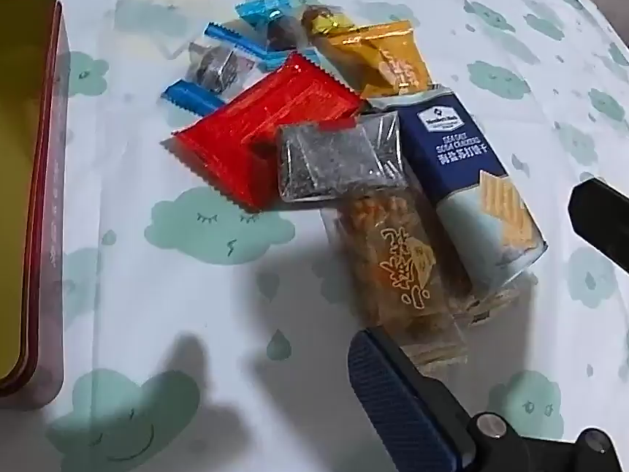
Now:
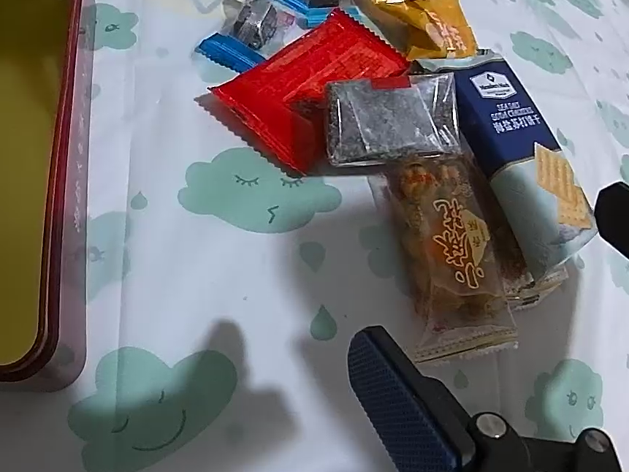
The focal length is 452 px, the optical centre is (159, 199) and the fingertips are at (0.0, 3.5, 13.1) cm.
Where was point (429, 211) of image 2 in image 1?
[376, 240]
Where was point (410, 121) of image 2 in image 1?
[356, 159]
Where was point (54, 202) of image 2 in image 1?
[33, 235]
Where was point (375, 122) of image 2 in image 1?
[323, 161]
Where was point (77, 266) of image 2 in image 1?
[53, 298]
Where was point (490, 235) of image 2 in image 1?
[436, 259]
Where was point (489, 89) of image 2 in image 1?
[436, 123]
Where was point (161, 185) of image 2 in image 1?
[129, 223]
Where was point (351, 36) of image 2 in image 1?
[306, 78]
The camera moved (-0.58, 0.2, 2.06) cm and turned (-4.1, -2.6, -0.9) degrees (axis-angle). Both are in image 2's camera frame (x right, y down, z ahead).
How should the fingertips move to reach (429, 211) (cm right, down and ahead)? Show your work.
Same point in image 1: (376, 240)
Lens distortion: too large to triangulate
Depth by eye ≈ 17.0 cm
Right of the camera ≈ 11.6 cm
Down from the camera ≈ 0.5 cm
Offset = (right, down, depth) − fingertips = (11.6, 0.5, 17.0) − (0.0, 3.5, 13.1) = (11.6, -3.0, 3.9) cm
Between the fingers? no
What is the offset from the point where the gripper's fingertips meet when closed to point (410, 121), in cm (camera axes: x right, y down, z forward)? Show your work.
Same point in image 1: (356, 159)
Lens distortion: too large to triangulate
Depth by eye ≈ 16.7 cm
Right of the camera ≈ 10.6 cm
Down from the camera ≈ -3.3 cm
Offset = (right, down, depth) − fingertips = (10.6, -3.3, 16.7) − (0.0, 3.5, 13.1) = (10.6, -6.8, 3.6) cm
Between the fingers? no
